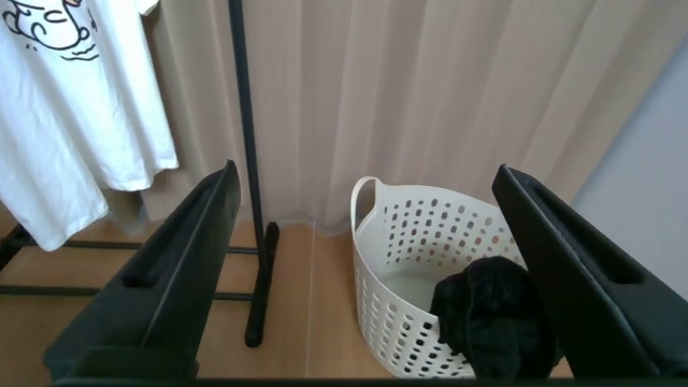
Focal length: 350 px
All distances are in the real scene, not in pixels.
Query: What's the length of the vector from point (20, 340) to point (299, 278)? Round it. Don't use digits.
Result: Sixty-eight centimetres.
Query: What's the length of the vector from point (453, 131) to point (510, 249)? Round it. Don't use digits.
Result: Thirty-five centimetres.
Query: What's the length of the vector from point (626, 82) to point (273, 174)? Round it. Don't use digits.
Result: Ninety-five centimetres.
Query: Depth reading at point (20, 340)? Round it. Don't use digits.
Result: Eighty-two centimetres.
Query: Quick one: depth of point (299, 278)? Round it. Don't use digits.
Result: One hundred three centimetres.
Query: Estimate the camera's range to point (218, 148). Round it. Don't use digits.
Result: Ninety-nine centimetres.
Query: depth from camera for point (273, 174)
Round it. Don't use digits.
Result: One hundred three centimetres.
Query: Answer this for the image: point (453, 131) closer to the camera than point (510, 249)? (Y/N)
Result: N.
